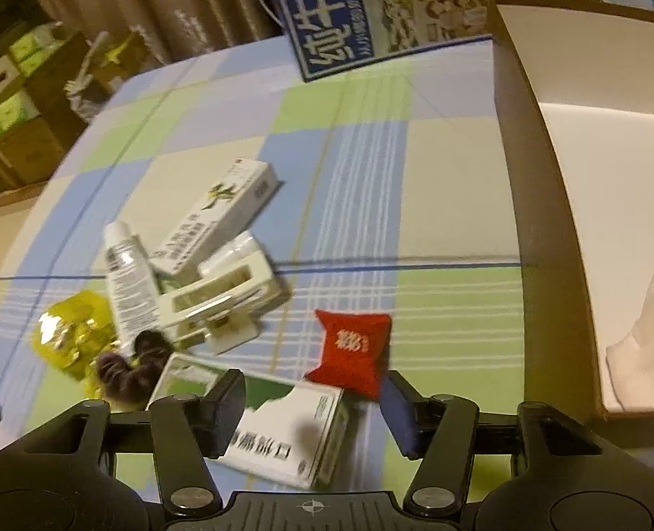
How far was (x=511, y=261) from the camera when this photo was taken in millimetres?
262

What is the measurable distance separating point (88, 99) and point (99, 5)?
0.722m

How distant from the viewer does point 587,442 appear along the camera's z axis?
2.64 inches

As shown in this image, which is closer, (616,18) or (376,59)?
(616,18)

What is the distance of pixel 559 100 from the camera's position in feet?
1.115

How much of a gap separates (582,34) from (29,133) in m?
1.319

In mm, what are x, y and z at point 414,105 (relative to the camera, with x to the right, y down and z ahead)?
(89, -162, 391)

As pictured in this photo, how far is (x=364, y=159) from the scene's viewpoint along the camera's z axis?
14.06 inches

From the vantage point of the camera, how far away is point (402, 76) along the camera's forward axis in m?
0.432

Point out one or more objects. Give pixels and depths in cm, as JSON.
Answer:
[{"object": "brown box", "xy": [556, 252], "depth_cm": 15.1}, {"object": "red packet", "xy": [356, 354], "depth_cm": 22.4}]

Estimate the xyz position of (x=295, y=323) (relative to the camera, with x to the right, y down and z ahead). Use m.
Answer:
(-0.021, 0.039, 0.275)

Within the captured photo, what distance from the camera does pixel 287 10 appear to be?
1.279 feet

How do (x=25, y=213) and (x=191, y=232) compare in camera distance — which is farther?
(x=25, y=213)

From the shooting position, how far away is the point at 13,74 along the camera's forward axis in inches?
42.63

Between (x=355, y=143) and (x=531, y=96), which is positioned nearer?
(x=531, y=96)

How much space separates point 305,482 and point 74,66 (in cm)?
139.1

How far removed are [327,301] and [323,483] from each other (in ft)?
0.409

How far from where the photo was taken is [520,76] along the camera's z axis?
0.649ft
